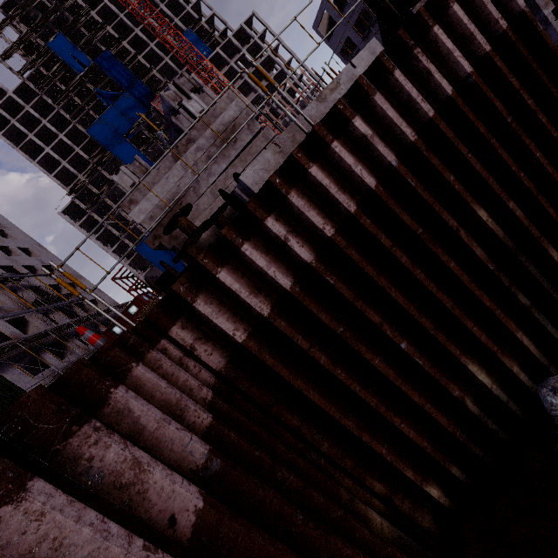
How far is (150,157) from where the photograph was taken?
201 feet

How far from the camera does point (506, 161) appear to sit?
463 centimetres

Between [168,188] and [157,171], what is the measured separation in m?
0.48

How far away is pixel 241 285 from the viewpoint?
3.92 meters

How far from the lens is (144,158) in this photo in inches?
2240

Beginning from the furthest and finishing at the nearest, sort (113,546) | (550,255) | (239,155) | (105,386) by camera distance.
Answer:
(239,155) > (550,255) > (105,386) > (113,546)

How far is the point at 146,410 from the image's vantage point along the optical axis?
2.16m

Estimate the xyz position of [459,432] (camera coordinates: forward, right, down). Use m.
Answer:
(4.68, 3.02, 2.56)

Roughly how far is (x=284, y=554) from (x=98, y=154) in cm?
7586

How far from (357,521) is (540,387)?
3050 millimetres

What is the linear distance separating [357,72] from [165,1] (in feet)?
297

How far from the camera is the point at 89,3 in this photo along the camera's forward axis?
6147cm

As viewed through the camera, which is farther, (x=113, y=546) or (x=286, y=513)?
(x=286, y=513)

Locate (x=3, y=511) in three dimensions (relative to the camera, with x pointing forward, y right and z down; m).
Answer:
(1.08, -1.07, 0.90)

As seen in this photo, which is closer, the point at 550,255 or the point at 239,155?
the point at 550,255

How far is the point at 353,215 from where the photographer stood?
4180 mm

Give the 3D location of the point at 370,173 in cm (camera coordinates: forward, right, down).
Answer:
(425, 139, -160)

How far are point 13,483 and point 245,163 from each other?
7.00 meters

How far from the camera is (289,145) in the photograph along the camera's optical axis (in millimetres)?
4598

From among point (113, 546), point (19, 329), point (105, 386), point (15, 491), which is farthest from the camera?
point (19, 329)

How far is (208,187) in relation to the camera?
6781mm

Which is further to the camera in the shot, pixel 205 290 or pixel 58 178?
pixel 58 178

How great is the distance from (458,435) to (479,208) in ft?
12.4
